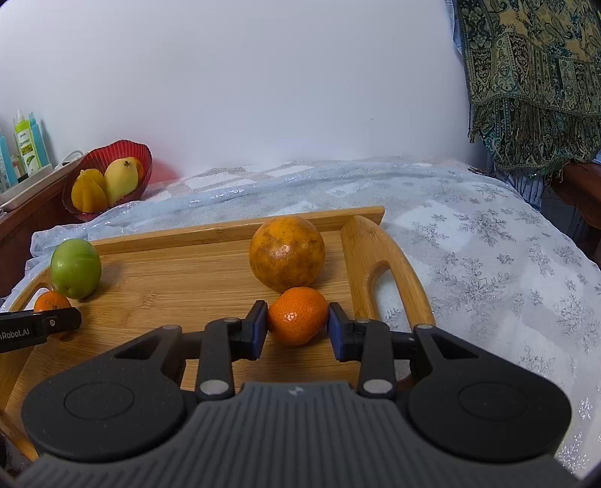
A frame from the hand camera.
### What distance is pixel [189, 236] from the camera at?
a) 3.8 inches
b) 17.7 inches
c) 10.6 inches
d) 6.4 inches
c) 10.6 inches

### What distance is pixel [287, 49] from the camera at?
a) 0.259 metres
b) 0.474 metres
b) 0.474 metres

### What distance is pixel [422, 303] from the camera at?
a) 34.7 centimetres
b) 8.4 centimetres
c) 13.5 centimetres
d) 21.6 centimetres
c) 13.5 centimetres

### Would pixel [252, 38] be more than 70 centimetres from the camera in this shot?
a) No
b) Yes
a) No

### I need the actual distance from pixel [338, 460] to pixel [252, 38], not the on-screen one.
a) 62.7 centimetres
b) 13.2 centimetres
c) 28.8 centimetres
a) 62.7 centimetres

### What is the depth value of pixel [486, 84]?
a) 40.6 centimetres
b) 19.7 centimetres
a) 40.6 centimetres

